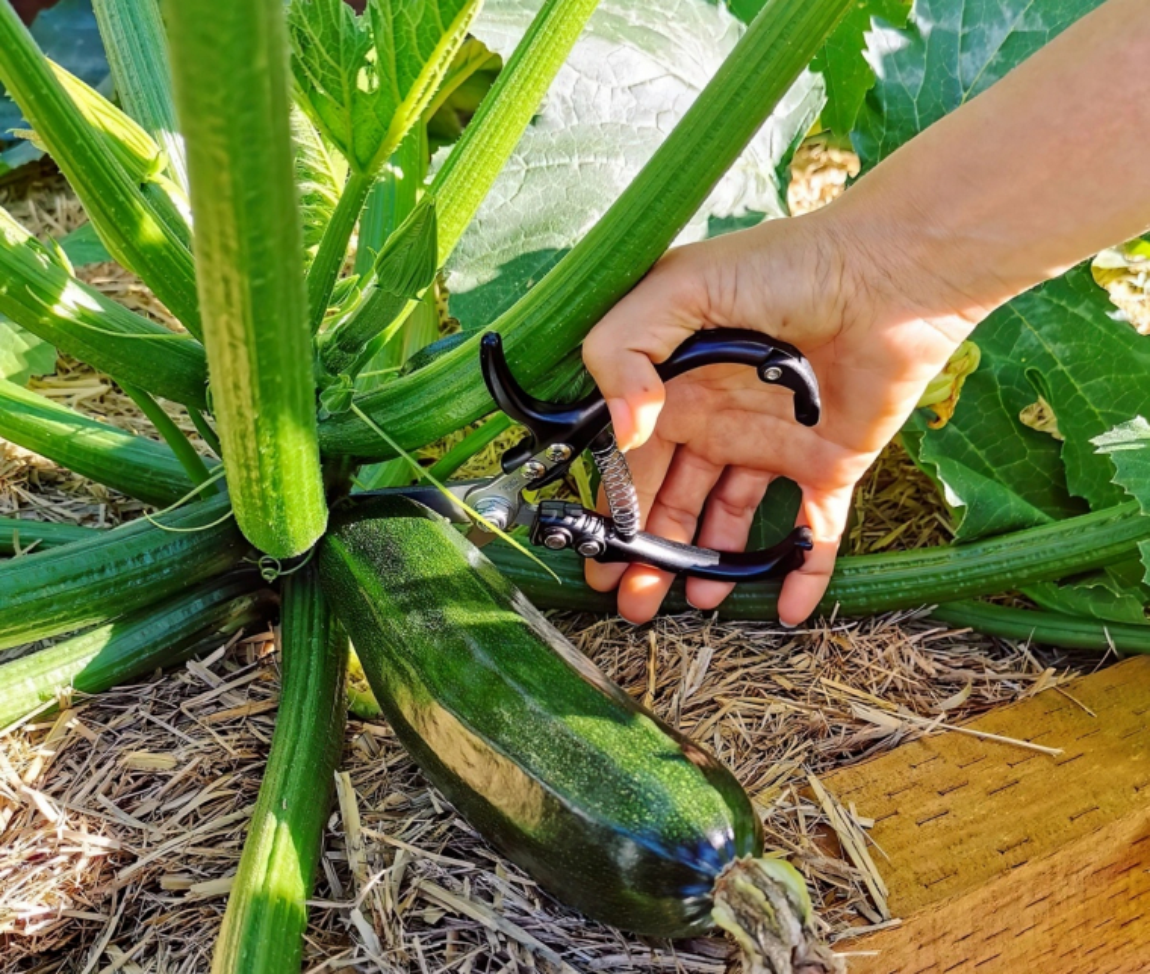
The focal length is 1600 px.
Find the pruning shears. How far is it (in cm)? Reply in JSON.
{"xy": [616, 483], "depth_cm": 61.2}
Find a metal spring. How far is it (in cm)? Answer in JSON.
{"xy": [618, 487], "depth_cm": 61.3}
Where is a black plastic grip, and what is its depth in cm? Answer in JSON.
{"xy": [680, 362], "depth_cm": 59.5}
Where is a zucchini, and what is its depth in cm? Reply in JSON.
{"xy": [545, 737], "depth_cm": 53.1}
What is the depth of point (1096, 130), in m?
0.56
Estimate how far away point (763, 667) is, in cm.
65.3
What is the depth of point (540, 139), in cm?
69.8
